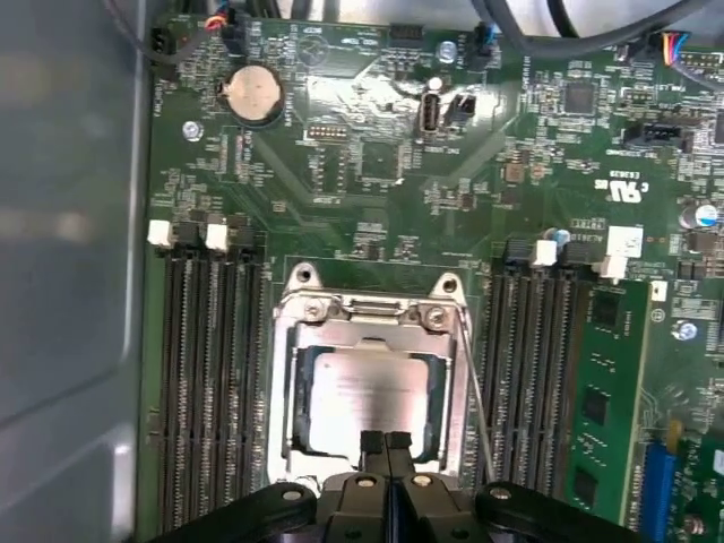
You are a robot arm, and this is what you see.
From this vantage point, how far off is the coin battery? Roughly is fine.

164 mm

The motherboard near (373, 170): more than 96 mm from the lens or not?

yes

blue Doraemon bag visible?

no

